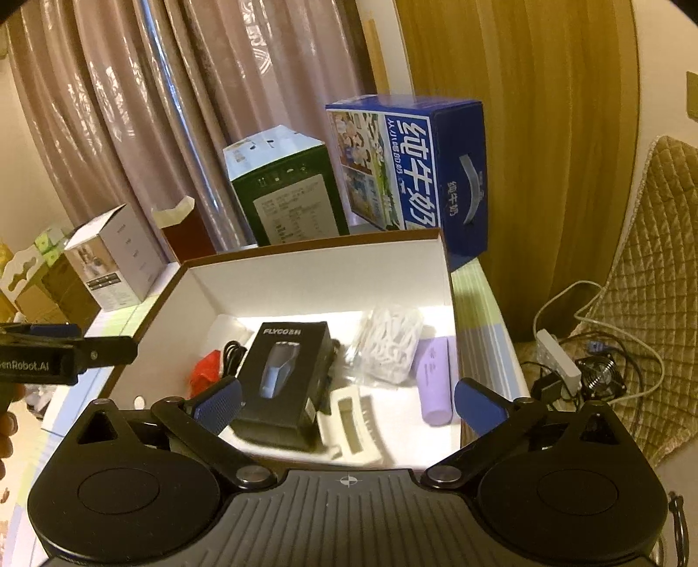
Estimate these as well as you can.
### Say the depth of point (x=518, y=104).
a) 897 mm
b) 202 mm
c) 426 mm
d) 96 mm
c) 426 mm

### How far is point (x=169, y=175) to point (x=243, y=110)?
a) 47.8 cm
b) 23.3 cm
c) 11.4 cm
a) 47.8 cm

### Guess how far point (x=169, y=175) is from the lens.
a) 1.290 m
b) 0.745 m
a) 1.290 m

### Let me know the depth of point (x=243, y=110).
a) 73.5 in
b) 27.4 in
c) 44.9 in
c) 44.9 in

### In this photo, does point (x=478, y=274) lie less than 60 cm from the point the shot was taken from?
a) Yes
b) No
a) Yes

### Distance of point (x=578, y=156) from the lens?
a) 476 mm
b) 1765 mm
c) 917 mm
a) 476 mm

